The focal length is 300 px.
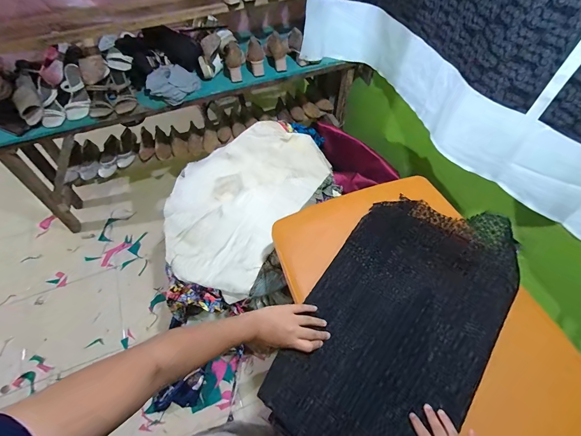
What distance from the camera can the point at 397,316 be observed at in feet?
1.980

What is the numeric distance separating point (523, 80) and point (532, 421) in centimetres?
76.7

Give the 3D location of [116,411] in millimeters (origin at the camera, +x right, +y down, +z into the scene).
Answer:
(-179, 199, 311)

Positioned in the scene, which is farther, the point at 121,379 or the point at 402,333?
the point at 402,333

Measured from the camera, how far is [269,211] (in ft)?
3.070

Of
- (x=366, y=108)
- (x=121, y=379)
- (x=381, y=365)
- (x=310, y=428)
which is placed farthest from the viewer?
(x=366, y=108)

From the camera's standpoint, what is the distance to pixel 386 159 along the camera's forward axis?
155.9 cm

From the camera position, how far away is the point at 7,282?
5.000 ft

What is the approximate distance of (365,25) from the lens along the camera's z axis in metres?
1.298

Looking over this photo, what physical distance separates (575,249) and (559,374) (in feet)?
1.923

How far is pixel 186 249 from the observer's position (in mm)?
961

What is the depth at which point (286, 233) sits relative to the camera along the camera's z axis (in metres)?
0.765

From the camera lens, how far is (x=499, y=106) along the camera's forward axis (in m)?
0.854

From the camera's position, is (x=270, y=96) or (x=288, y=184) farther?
(x=270, y=96)

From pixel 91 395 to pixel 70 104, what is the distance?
51.59 inches

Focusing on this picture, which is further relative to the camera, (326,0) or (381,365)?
(326,0)

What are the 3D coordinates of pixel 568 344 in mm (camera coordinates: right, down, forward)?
(524, 238, 570)

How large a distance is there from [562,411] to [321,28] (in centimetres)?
144.4

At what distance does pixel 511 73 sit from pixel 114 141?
1.681 metres

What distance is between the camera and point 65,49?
3.856 ft

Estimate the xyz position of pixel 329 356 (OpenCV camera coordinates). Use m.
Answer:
(0.070, 0.248, 0.542)

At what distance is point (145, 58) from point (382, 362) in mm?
1391

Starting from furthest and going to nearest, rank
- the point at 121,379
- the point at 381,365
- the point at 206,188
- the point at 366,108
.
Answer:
1. the point at 366,108
2. the point at 206,188
3. the point at 381,365
4. the point at 121,379
